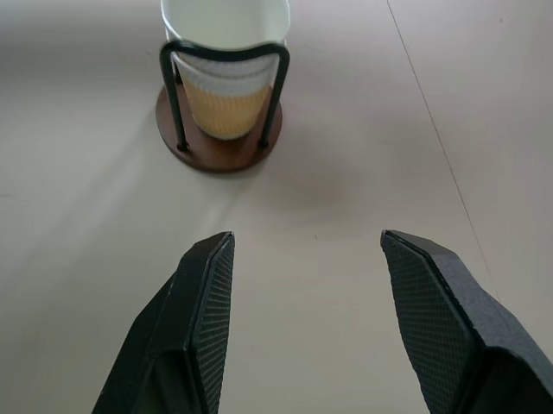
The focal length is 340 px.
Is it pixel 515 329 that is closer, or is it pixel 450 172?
pixel 515 329

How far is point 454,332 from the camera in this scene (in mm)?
64

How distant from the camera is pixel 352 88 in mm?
332

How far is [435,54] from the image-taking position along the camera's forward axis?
0.367m

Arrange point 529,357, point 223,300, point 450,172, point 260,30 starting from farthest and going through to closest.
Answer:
point 450,172 → point 260,30 → point 223,300 → point 529,357

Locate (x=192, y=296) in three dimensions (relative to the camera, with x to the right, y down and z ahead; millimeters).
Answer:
(-16, 18, 68)

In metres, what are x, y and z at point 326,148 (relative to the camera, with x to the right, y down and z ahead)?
(0.048, -0.052, 0.305)

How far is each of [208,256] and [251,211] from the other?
20.0 cm

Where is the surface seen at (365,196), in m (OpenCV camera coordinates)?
(0.081, -0.009, 0.299)

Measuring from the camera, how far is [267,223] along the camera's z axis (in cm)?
27.7

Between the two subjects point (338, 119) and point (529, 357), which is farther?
point (338, 119)

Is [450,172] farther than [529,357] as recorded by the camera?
Yes

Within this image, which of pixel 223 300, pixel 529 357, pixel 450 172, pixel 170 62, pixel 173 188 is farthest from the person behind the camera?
pixel 450 172

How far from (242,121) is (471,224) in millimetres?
231

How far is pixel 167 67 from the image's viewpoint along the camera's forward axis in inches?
7.34

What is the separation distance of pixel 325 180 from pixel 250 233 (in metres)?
0.080

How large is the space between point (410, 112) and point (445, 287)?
12.12 inches

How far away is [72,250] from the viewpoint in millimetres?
244

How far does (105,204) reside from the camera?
10.15 inches

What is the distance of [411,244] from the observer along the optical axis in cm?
8.6

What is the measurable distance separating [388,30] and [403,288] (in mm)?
359

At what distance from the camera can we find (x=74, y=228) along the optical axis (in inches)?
9.78

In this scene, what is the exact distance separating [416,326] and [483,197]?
301mm
